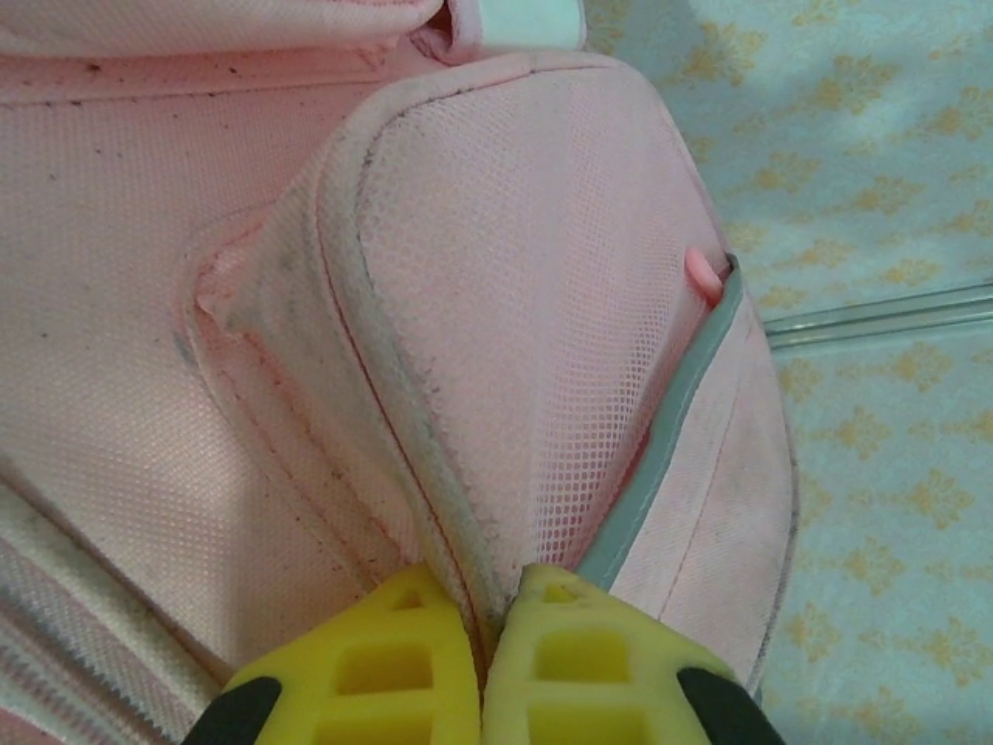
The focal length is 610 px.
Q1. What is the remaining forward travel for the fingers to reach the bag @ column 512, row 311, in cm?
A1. 2.3 centimetres.

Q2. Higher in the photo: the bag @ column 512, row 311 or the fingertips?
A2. The bag @ column 512, row 311.

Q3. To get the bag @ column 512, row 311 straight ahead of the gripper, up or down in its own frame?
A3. Up.

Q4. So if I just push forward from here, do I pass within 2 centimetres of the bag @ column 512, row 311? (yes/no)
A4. No.

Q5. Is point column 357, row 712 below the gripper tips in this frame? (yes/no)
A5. Yes.

